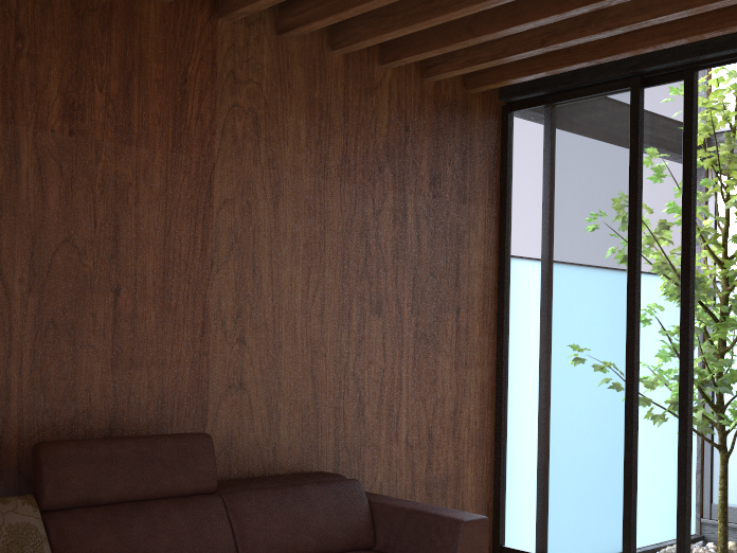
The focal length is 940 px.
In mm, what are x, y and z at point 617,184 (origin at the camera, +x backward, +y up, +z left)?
(-4209, 406, -1108)

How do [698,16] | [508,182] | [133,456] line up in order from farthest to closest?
1. [508,182]
2. [698,16]
3. [133,456]

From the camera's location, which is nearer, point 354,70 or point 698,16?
point 698,16

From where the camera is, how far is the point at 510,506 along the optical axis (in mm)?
4516

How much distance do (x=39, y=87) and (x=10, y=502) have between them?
1335 mm

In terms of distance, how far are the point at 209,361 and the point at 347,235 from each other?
0.86 metres

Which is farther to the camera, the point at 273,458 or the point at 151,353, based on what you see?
the point at 273,458

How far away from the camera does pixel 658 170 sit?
4.12 m

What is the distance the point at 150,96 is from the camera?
3369mm

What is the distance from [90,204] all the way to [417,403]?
5.80 feet

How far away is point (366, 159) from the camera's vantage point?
4078 mm

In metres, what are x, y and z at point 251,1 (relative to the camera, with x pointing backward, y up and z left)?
(-3.43, 0.99, 0.42)

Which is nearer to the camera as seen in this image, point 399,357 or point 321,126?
point 321,126

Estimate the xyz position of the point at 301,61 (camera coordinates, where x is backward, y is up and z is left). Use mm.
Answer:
(-3847, 867, 273)

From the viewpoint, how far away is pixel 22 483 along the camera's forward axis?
118 inches

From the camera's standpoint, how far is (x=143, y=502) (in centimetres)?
300

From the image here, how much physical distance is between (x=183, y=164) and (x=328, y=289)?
0.83m

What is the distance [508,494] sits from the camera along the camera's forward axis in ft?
14.9

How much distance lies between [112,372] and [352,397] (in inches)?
44.1

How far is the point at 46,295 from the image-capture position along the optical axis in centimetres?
307

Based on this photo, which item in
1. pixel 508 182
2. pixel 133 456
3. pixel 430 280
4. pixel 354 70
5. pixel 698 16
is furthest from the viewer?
pixel 508 182

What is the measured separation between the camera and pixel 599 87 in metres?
4.31

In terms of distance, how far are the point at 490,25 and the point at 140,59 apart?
1344 millimetres
